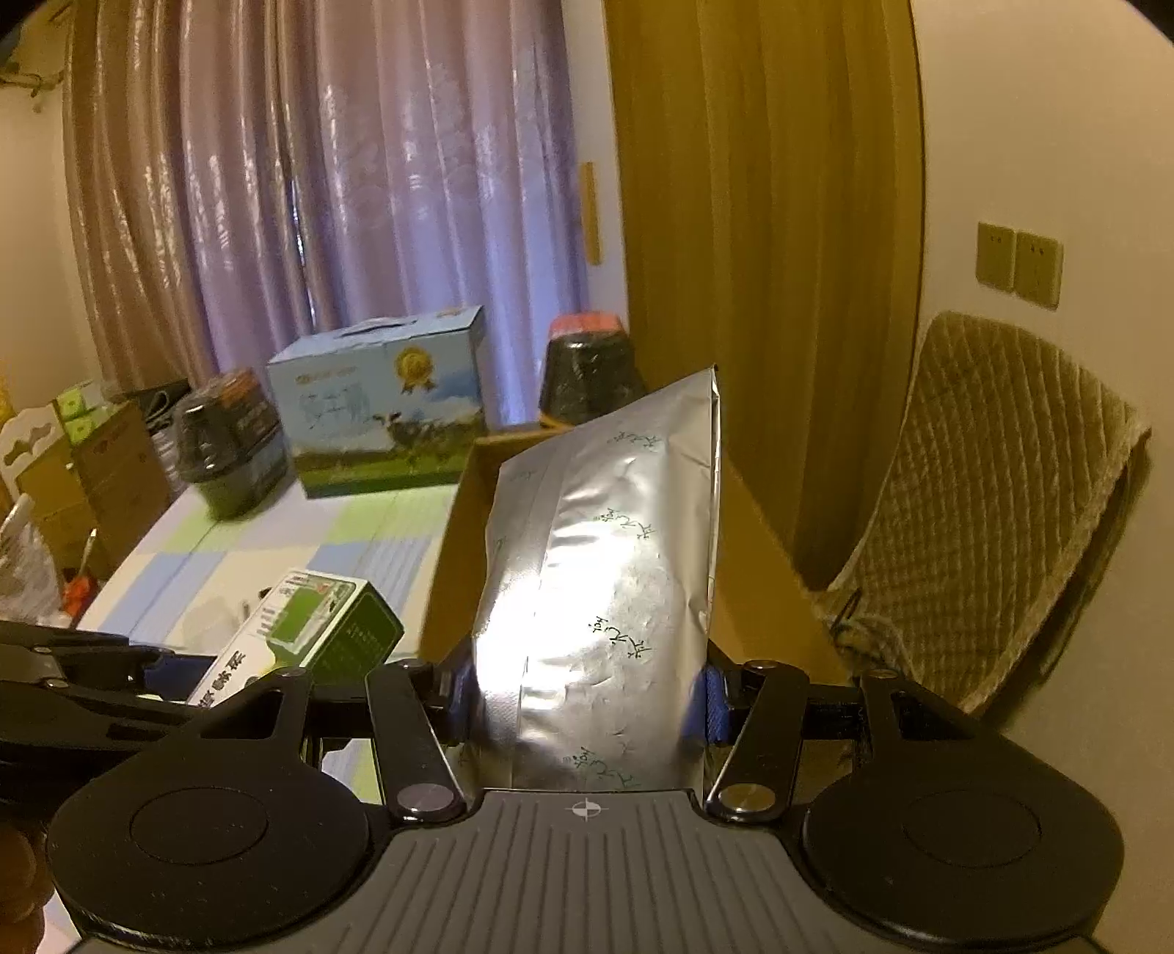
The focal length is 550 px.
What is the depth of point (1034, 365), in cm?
47.7
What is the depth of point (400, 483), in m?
0.68
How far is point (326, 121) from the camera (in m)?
1.14
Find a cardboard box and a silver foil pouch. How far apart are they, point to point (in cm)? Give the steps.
Cardboard box: pixel (381, 405), depth: about 62.3 cm
Silver foil pouch: pixel (601, 534), depth: about 12.4 cm
Gap across the image: about 28.1 cm
Depth gap = 62.3 - 12.4 = 49.9 cm
Total distance = sqrt(gap across the image^2 + depth gap^2) = sqrt(28.1^2 + 49.9^2) = 57.3 cm
